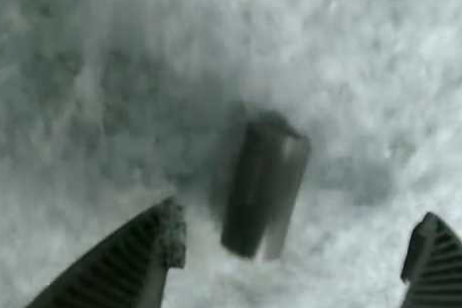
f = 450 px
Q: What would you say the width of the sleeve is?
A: About 0.018 m, judging by the image.
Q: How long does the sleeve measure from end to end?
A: Roughly 0.039 m.
